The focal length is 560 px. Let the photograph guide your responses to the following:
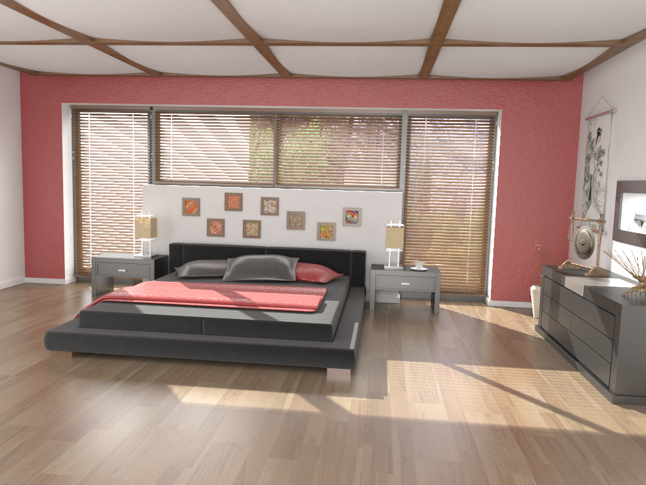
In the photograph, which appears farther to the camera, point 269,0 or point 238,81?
point 238,81

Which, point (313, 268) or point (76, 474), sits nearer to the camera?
point (76, 474)

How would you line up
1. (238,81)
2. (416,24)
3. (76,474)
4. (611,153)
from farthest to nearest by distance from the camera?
1. (238,81)
2. (611,153)
3. (416,24)
4. (76,474)

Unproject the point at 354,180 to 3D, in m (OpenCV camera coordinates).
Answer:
(0.36, -0.70, 6.37)

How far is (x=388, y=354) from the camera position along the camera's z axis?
4243 mm

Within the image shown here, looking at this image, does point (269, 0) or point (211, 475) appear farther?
point (269, 0)

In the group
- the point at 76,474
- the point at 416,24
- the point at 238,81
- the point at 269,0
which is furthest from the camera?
the point at 238,81

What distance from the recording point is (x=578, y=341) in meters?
4.06

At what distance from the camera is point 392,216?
237 inches

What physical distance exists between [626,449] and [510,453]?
61 cm

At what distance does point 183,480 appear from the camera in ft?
7.83

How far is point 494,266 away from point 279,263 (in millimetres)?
2364

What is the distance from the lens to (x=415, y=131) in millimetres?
6236

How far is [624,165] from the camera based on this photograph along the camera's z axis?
4712 millimetres

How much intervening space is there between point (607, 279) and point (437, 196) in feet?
7.66

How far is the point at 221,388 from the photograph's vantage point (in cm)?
346

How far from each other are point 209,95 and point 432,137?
98.9 inches

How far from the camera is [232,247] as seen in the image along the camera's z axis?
6054 mm

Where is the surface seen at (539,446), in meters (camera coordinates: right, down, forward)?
(1.08, 1.02, 2.80)

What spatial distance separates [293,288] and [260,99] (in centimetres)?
237

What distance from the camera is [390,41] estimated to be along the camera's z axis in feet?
14.1

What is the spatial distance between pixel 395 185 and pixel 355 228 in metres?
0.69

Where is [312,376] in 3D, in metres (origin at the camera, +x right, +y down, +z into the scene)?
(-0.07, 0.89, 3.72)
